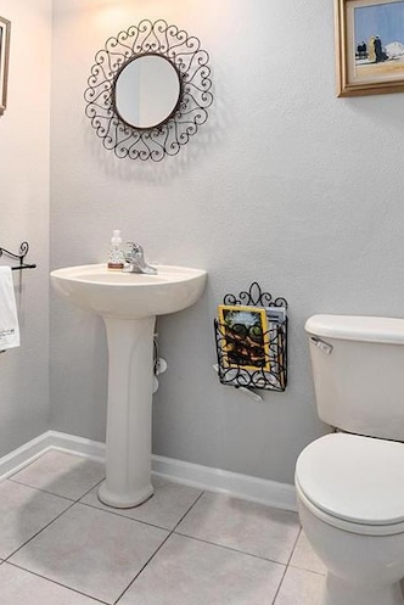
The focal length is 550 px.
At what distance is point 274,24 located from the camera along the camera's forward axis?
6.40 feet

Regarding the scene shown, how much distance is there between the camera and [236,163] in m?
2.08

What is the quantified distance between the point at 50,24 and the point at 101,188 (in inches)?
31.6

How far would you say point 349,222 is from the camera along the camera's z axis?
197 centimetres

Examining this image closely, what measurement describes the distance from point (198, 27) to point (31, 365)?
160 cm

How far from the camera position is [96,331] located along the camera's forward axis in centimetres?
244

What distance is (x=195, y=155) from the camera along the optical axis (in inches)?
83.9

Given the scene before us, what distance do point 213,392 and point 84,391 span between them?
615mm

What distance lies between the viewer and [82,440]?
2537 mm

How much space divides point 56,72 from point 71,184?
52cm

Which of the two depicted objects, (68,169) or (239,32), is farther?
(68,169)

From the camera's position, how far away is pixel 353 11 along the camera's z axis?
6.05ft

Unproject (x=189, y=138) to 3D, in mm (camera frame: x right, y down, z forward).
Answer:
(-52, -660, 2132)

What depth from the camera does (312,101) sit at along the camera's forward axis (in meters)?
1.95

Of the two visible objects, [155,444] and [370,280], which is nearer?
[370,280]

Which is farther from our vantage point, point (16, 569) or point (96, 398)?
point (96, 398)

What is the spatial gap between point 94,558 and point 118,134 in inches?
60.9

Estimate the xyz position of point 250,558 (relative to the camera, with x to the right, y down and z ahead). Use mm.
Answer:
(138, 781, 1915)

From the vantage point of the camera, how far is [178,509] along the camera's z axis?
7.09 feet

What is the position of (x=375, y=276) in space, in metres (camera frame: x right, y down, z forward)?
(0.59, -0.10, 1.97)

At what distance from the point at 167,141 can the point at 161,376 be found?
96 cm
